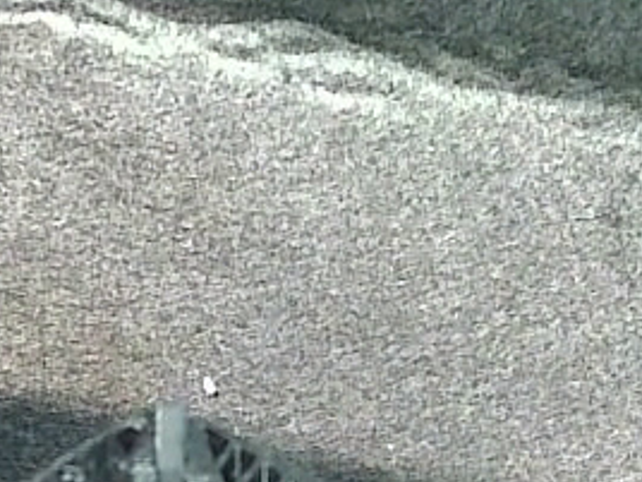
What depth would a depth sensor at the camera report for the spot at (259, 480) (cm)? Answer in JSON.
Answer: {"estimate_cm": 12}
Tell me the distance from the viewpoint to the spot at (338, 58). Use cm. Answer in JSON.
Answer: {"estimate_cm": 20}
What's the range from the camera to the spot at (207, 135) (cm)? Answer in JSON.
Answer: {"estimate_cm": 20}
